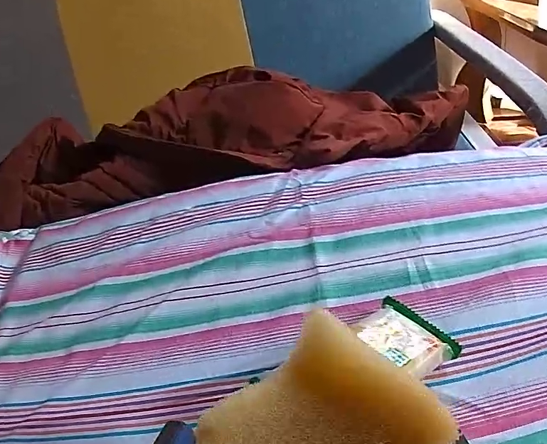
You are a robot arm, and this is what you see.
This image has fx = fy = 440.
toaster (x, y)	no toaster visible
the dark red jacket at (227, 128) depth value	19.8 in
